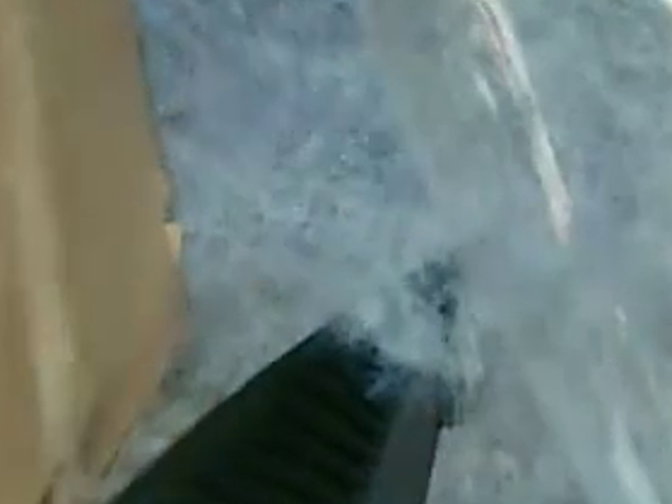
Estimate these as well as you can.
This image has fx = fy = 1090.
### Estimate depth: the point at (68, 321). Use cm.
10.4cm

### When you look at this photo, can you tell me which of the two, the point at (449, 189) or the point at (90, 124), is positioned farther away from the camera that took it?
the point at (449, 189)

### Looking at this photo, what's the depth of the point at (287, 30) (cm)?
12.8cm

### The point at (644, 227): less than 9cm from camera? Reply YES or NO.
NO

